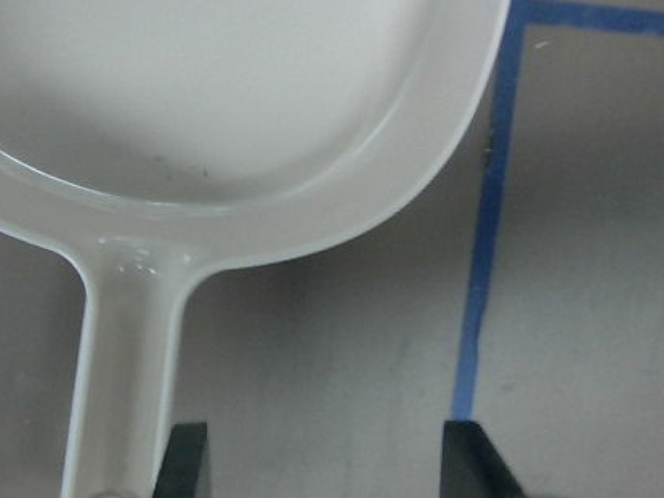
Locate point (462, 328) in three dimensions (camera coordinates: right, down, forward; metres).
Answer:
(0.056, 0.034, 0.328)

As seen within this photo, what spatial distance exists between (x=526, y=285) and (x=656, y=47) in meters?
0.112

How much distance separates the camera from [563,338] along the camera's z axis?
340 mm

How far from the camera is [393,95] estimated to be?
29.3 cm

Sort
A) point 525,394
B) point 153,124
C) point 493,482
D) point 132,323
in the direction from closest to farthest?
1. point 493,482
2. point 132,323
3. point 153,124
4. point 525,394

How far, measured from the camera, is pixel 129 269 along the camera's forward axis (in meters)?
0.250

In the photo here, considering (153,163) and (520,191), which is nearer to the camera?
(153,163)

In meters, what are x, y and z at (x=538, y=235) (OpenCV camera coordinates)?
(0.088, -0.006, 0.329)

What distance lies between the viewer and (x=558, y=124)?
0.322m

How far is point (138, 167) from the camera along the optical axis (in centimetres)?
27.9

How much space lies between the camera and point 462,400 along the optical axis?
33.4 centimetres

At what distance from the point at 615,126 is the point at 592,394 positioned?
0.119m

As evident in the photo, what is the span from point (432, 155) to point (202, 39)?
0.312ft

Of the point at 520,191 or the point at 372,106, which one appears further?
the point at 520,191

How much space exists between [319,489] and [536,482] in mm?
102

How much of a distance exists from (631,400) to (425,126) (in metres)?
0.172

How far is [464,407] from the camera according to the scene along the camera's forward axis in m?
0.335

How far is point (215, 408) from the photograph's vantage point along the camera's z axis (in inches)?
12.15

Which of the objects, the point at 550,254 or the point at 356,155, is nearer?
the point at 356,155

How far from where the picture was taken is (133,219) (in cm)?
27.1

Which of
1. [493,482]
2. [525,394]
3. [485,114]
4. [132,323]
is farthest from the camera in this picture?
[525,394]

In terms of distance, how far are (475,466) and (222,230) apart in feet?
0.547

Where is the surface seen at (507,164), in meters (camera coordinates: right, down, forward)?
(0.073, -0.035, 0.320)
